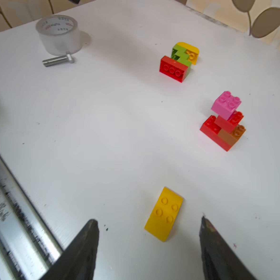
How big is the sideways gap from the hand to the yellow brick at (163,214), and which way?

right 1 inch

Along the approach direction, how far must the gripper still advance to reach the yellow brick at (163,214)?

~4 inches

